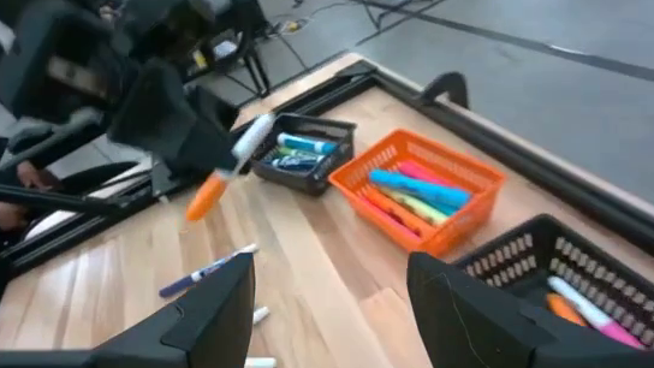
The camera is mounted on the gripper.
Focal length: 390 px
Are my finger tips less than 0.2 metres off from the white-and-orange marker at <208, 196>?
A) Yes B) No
A) Yes
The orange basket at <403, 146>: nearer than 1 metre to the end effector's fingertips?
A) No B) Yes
B) Yes
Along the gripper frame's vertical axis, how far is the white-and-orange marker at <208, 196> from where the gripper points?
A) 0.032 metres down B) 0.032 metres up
A) 0.032 metres down
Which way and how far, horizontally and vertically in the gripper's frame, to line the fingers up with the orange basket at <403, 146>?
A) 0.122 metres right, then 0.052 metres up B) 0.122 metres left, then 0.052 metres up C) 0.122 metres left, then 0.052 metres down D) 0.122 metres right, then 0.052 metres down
D) 0.122 metres right, then 0.052 metres down
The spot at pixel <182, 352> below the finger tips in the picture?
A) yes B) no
A) yes
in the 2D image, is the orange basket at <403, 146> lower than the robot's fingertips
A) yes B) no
B) no
